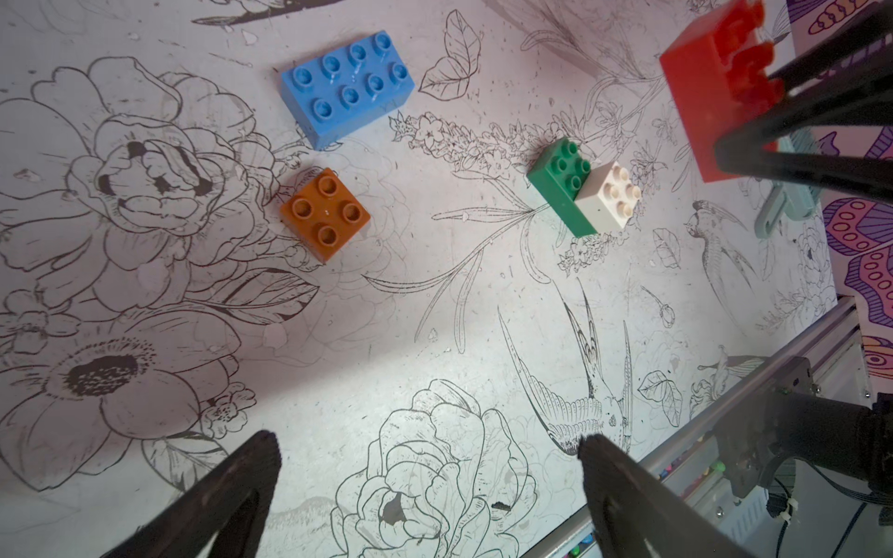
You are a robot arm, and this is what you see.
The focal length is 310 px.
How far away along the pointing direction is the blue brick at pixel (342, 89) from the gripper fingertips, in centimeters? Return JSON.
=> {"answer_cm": 11.7}
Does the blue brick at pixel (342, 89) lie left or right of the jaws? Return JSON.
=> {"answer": "left"}
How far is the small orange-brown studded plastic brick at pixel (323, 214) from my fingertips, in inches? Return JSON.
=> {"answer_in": 4.4}
